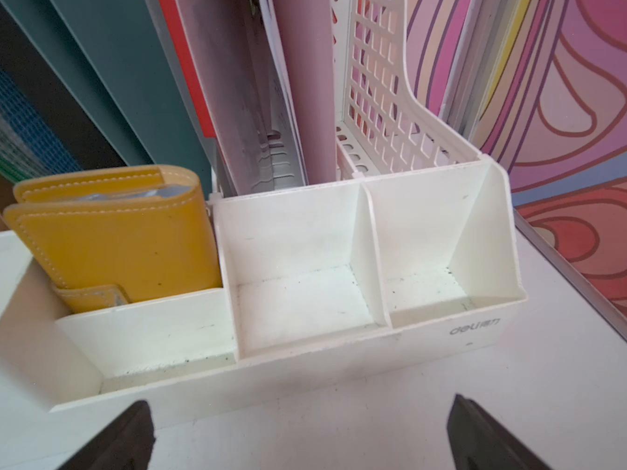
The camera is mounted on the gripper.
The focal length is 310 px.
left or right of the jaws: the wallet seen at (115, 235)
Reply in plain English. With the gripper as reference, the wallet seen at (115, 235) sits to the left.
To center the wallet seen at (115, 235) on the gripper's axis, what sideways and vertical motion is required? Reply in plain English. Aligning the claw with the wallet seen at (115, 235) in gripper coordinates takes 0.084 m left and 0.029 m up.
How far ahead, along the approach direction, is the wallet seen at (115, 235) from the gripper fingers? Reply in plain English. Ignoring sideways offset, the wallet seen at (115, 235) is ahead of the fingertips along the approach axis by 0.057 m.
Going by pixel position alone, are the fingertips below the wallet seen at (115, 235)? Yes.
